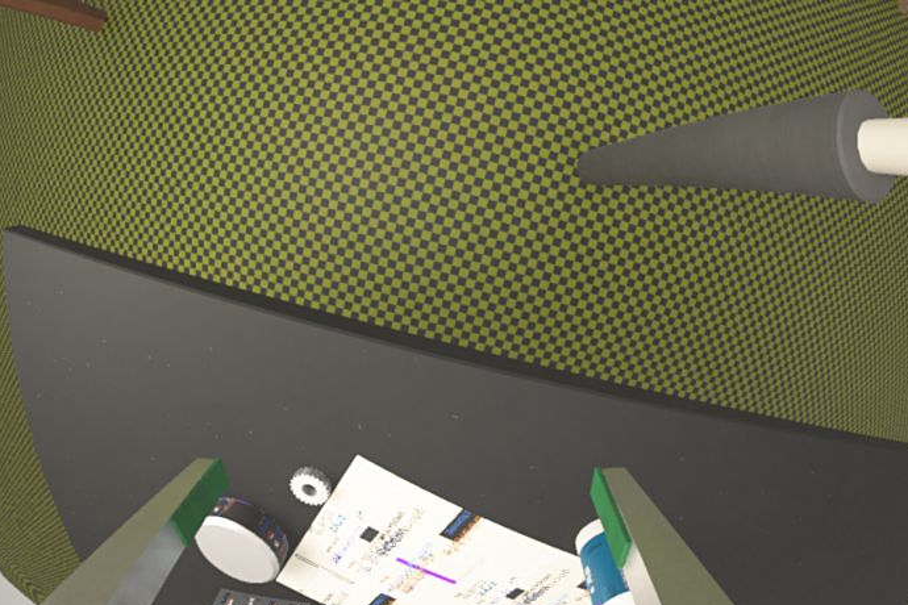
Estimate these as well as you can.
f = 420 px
Q1. quick check: the bottle at <605, 583> left or right of the tool tip
A1. Right.

Q2. how much further forward from fingertips to the bottle at <605, 583>
A2. About 9.1 centimetres.

Q3. Tell me the horizontal and vertical moves to align the end effector with the can at <242, 541>.
A3. Left 16.5 centimetres / down 18.9 centimetres.

Q4. Shift the hand to face the gear at <307, 491>: how much over and up or down?
A4. Left 10.5 centimetres / down 14.7 centimetres.

Q5. Is the sheet of paper at <430, 563> inside 60 centimetres of the manipulator's finger tips? Answer yes or no.
A5. Yes.

Q6. How far does the surface at <51, 309> sit from the gripper fingertips?
A6. About 40.4 centimetres.

Q7. Where does the surface at <190, 350> sit laterally compared with the fingertips?
A7. Left 18.7 centimetres.

Q8. Still short of the surface at <190, 350> after the jaws advance 9 centimetres straight ahead? Answer yes or no.
A8. Yes.

